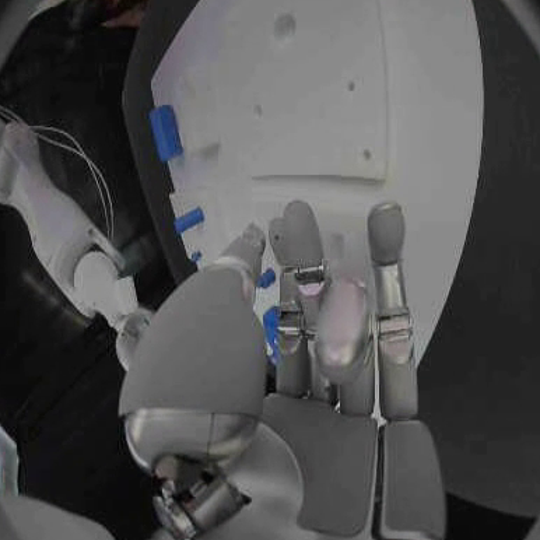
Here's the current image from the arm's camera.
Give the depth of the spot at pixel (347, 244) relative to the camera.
12.1 cm
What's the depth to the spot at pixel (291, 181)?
13.8 cm
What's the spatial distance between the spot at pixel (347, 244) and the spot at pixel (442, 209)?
6.2 cm
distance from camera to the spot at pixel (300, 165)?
12.0 cm
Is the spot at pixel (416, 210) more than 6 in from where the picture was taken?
No
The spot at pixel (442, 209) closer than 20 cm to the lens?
Yes
